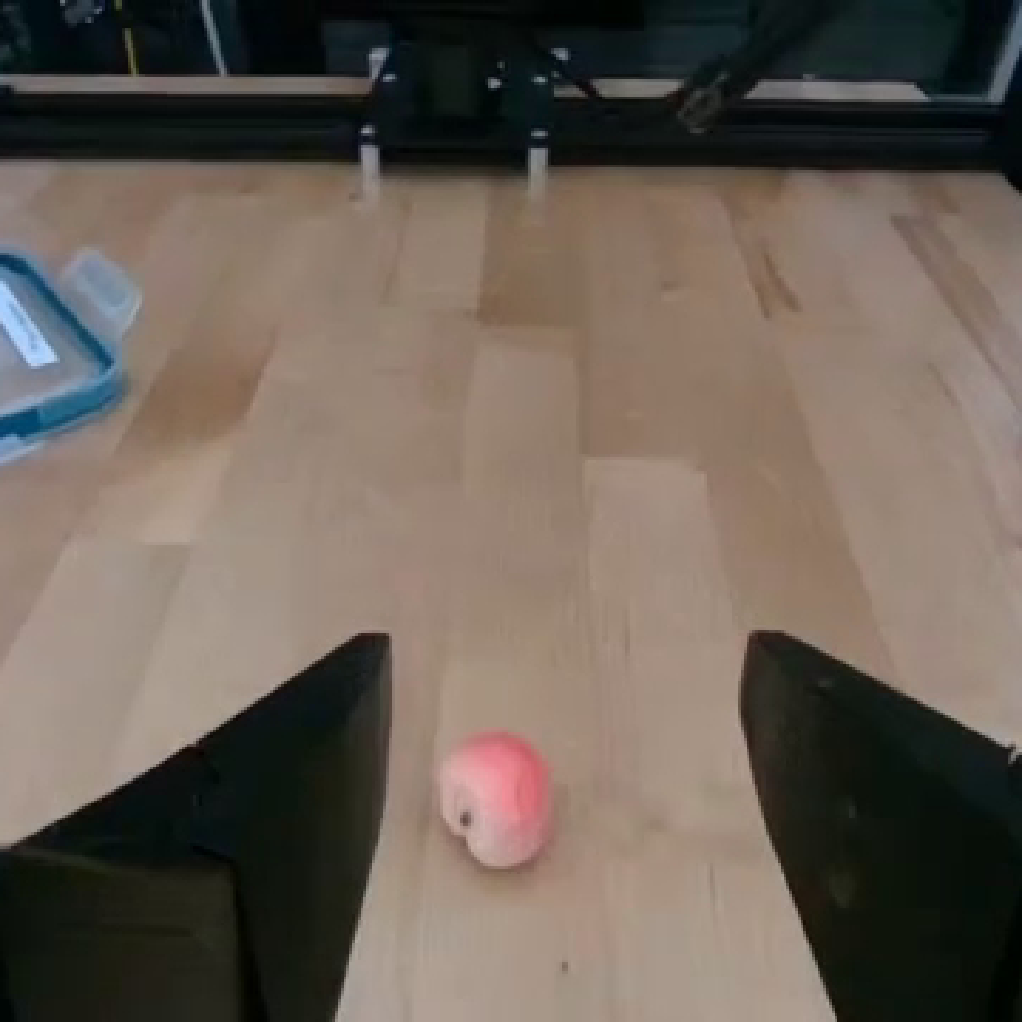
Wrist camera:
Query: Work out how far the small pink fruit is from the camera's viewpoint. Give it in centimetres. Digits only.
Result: 23.0
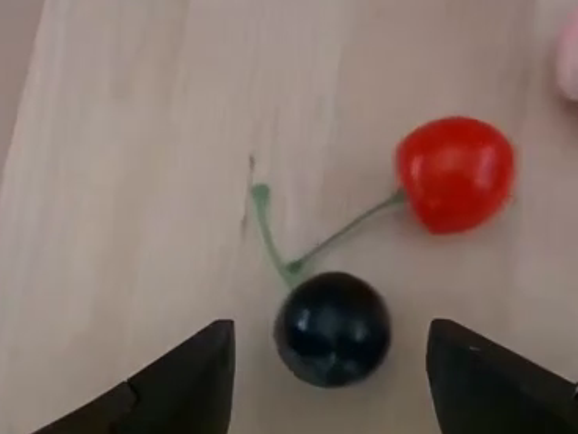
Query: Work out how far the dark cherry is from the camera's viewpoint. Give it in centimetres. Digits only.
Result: 10.6
